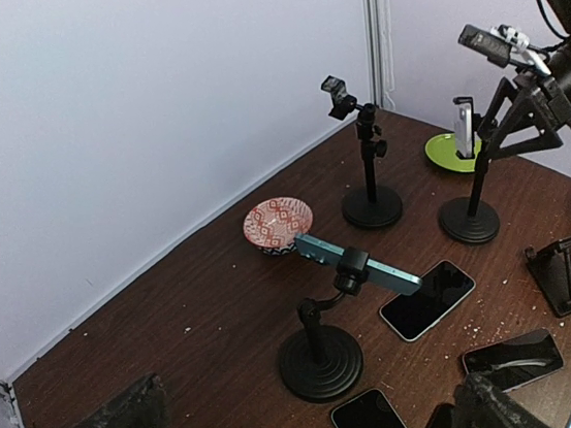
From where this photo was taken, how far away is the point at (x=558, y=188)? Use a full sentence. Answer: The depth of the point at (x=558, y=188) is 57.7 centimetres.
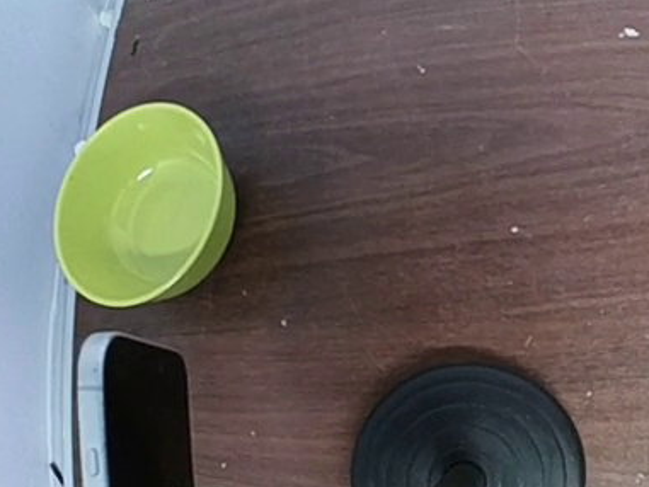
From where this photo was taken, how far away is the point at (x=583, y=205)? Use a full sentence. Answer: The depth of the point at (x=583, y=205) is 27.0 centimetres.
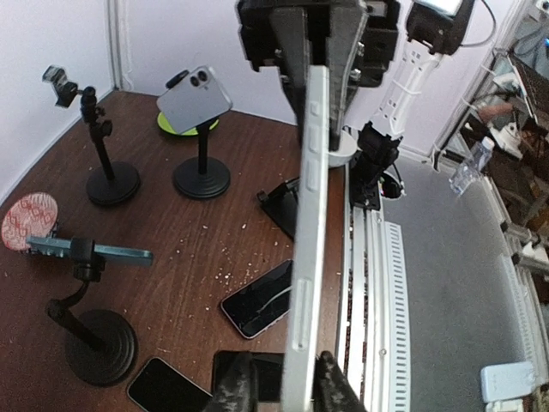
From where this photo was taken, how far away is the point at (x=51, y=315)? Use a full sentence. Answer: The depth of the point at (x=51, y=315) is 20.7 centimetres.
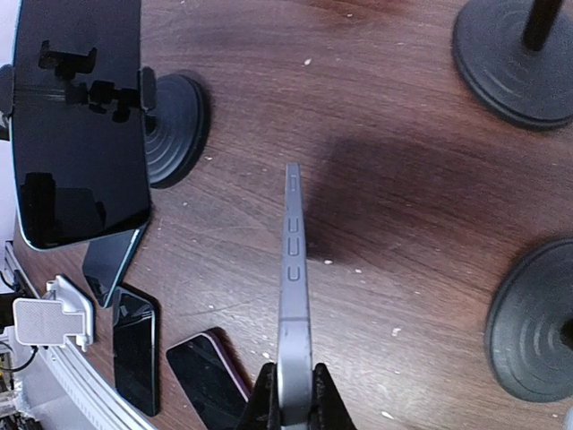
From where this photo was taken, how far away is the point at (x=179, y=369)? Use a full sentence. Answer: The depth of the point at (x=179, y=369) is 24.5 centimetres.
